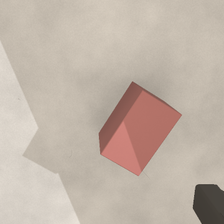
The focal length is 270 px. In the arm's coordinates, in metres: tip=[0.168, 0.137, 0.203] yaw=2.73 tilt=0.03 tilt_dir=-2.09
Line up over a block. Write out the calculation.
Block: at (136, 129)
Going straight down, the gripper lands at: (93, 123)
Error right in the picture ≈ 0.027 m
Error up in the picture ≈ 0.010 m, ignoring height (the point only appears below the landing spot because of the viewpoint)
Picture right, in the arm's axes = (cos(yaw), sin(yaw)) = (cos(2.73), sin(2.73)) = (-0.916, 0.400)
Picture up, in the arm's axes = (-sin(yaw), cos(yaw)) = (-0.400, -0.916)
Move = error right × picture right + error up × picture up = 0.027 × (-0.916, 0.400) + 0.010 × (-0.400, -0.916) = (-0.029, 0.002) m
Goal = tip + move = (0.168, 0.137) + (-0.029, 0.002) = (0.139, 0.139) m
Distance to move = √((-0.029)² + 0.002²) = 0.029 m
Lined up already (within 0.02 m)? 0.029 ≥ 0.02, so no
